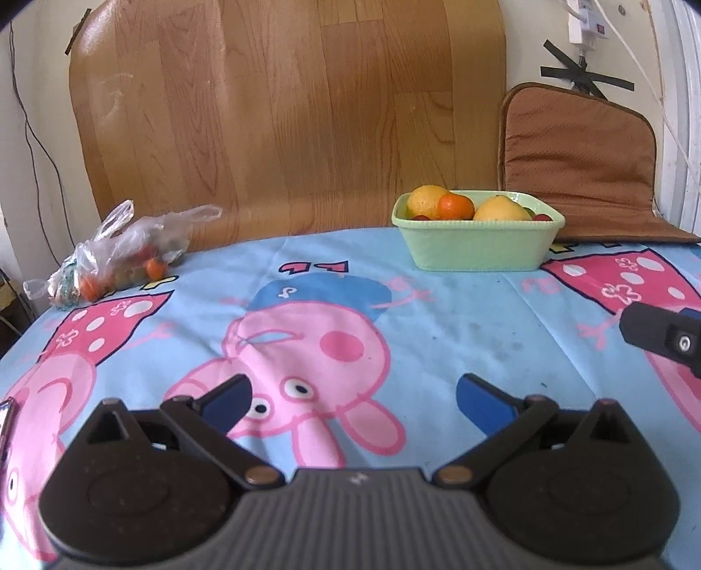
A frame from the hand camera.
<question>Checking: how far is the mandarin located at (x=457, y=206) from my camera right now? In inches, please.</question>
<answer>About 12.1 inches</answer>
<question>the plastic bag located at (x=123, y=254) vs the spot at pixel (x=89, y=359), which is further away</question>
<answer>The plastic bag located at (x=123, y=254)</answer>
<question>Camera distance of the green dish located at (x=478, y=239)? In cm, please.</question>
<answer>About 27.2 centimetres</answer>
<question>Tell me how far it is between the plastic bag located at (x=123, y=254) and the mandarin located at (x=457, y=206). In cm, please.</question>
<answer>About 42.6 centimetres</answer>
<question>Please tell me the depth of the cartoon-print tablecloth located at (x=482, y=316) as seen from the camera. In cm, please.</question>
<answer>About 23.6 centimetres</answer>
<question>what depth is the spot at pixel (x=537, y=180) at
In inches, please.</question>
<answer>About 17.5 inches</answer>
